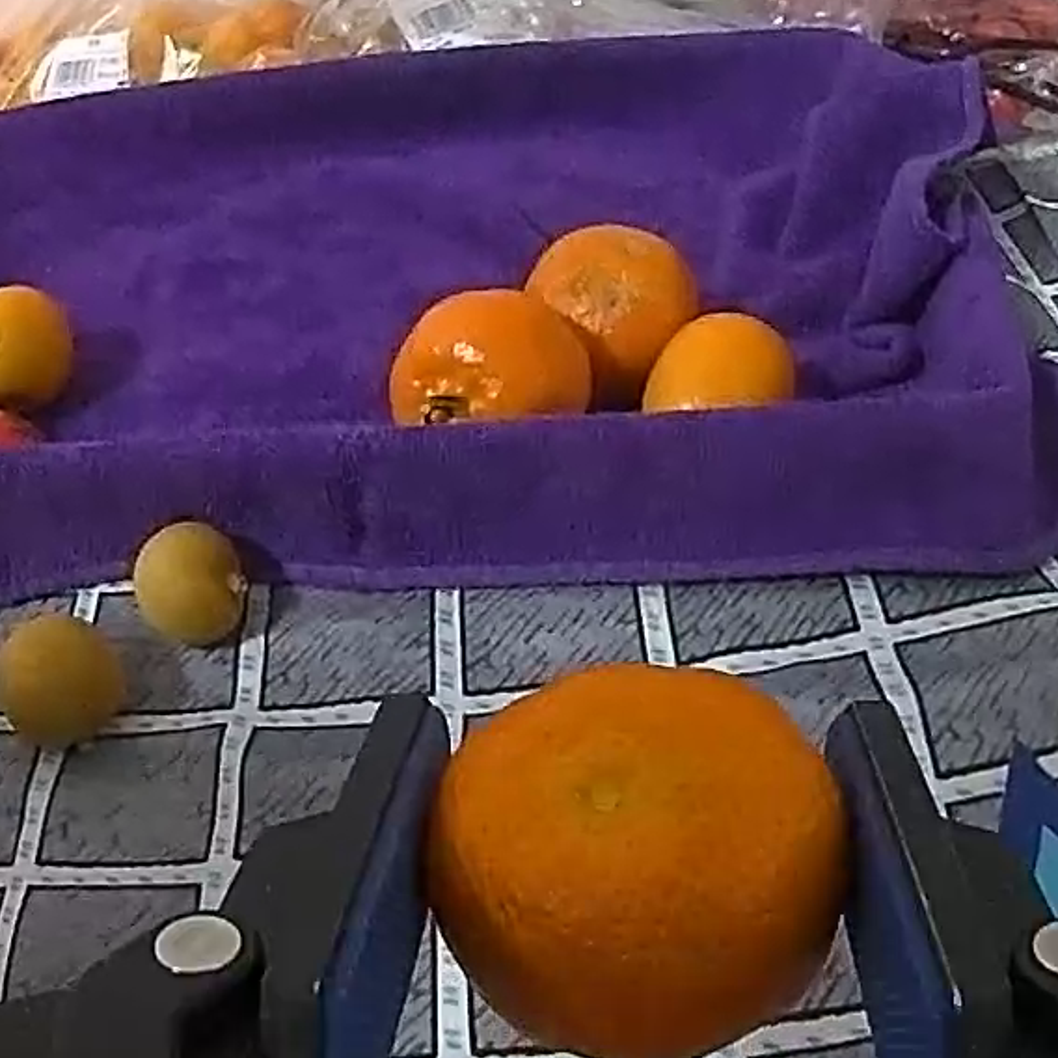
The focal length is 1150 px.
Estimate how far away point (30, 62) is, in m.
0.431
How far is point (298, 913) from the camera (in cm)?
8.1
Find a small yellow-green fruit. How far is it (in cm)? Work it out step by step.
Location: (185, 580)
Opposite edges: (172, 524), (206, 643)
Size in the image = sqrt((206 - 172)^2 + (643 - 524)^2) = 124 px
Real size: about 2.5 cm
Distance from the camera = focal length * real size / size in the image = 1150 * 2.5 / 124 = 23.2 cm
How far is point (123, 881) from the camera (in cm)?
18.3
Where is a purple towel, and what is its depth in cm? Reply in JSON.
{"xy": [246, 243], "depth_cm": 34.8}
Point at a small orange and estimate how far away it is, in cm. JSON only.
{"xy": [639, 831], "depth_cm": 9.3}
